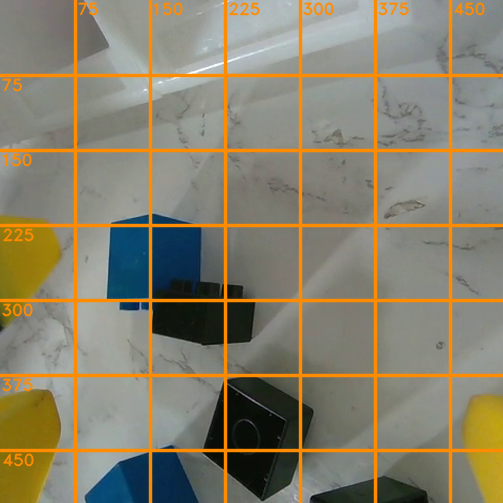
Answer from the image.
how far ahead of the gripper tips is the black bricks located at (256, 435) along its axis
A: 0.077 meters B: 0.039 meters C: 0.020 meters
B: 0.039 meters
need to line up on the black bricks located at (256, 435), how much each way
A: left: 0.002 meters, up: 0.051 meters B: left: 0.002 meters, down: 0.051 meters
B: left: 0.002 meters, down: 0.051 meters
